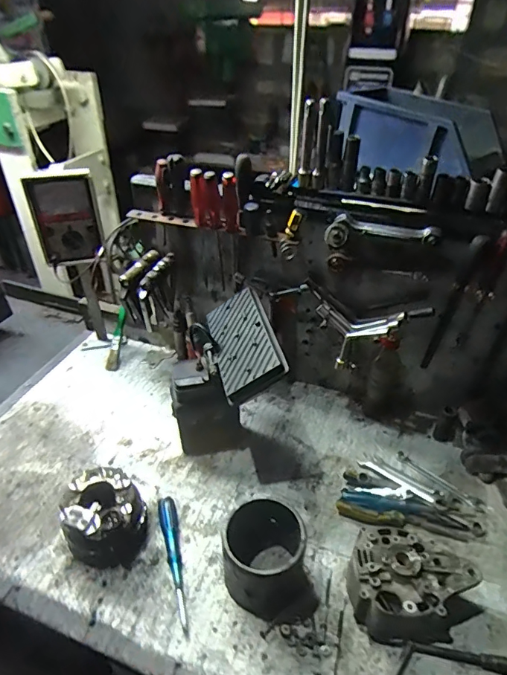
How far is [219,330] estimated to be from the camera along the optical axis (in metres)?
0.757

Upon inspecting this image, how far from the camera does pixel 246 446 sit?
2.754 feet

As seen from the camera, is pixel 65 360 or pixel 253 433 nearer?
pixel 253 433

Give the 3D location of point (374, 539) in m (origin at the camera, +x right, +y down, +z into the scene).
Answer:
(0.170, 0.285, 0.624)

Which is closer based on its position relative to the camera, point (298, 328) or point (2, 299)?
point (298, 328)

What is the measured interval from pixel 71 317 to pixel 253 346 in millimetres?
731

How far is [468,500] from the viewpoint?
740 millimetres

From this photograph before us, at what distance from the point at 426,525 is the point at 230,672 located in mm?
363

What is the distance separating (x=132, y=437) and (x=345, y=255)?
516mm

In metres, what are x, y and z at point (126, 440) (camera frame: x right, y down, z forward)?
(-0.243, 0.197, 0.843)

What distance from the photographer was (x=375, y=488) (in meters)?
0.736

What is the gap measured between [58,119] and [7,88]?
0.266 meters

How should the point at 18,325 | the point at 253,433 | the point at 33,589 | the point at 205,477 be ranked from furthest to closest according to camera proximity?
the point at 18,325 → the point at 253,433 → the point at 205,477 → the point at 33,589

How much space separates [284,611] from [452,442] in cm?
43.4

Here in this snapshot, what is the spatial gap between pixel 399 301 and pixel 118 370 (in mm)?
624

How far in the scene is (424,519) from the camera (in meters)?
0.710

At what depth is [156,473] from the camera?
0.792m

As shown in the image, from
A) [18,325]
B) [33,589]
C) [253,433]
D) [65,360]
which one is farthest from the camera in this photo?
[18,325]

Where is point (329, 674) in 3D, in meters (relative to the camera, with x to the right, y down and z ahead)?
(0.095, 0.420, 0.547)

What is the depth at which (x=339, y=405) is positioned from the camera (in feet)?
3.018

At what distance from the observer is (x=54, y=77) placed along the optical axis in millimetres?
1168

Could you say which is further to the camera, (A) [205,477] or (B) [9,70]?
(B) [9,70]

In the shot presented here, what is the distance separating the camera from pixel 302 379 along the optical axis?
976 millimetres
